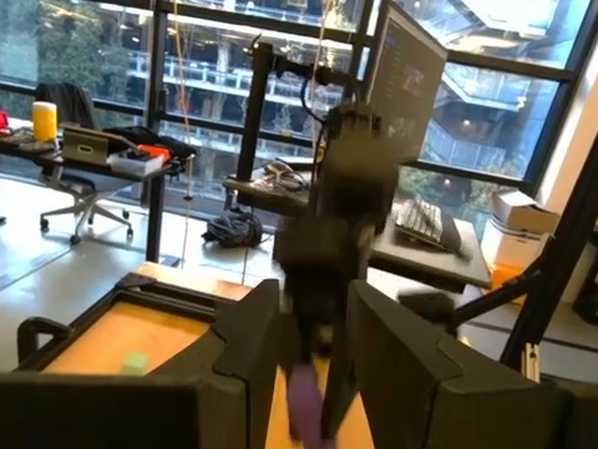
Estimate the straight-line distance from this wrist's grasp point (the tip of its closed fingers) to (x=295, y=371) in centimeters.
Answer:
20.6

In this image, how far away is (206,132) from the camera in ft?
11.407

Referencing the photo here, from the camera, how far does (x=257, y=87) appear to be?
3.809ft

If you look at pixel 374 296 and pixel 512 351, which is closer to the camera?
pixel 374 296

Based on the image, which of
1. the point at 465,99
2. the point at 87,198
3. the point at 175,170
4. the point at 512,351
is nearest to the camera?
the point at 512,351

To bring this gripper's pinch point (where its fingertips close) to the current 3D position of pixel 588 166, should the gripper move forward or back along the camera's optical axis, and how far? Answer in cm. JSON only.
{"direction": "forward", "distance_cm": 49.8}

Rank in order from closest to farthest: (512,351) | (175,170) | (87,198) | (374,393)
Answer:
(374,393)
(512,351)
(175,170)
(87,198)

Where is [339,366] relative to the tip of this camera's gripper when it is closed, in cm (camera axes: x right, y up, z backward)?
(2.5, -8.2, -18.3)

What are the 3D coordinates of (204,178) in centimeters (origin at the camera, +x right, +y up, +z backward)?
(-84.5, 40.6, -356.7)

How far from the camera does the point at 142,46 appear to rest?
3325 mm

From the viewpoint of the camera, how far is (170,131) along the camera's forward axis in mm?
3510

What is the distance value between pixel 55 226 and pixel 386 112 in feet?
9.475

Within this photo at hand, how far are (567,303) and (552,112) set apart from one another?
1508mm

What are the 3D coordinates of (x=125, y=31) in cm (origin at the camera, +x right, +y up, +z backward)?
(-146.3, 161.9, -330.3)

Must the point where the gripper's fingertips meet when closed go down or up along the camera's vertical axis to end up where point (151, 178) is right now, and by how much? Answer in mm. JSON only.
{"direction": "up", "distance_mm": 253}

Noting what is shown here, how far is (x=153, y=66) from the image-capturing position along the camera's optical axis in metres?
3.343

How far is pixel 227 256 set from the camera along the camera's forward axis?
2.940 meters

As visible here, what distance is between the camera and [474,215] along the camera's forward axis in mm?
3523

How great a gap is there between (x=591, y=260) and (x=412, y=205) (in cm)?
247.2

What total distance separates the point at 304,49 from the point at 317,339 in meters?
3.327

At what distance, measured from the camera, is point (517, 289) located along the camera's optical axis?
26.28 inches

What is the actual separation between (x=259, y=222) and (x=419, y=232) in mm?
2095

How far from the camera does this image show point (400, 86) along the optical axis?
1.081 meters

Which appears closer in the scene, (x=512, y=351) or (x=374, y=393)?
(x=374, y=393)

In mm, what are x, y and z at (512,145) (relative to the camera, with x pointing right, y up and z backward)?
(1738, 645, -3368)

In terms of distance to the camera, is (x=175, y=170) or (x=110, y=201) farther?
(x=110, y=201)

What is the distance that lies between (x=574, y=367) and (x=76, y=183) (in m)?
3.469
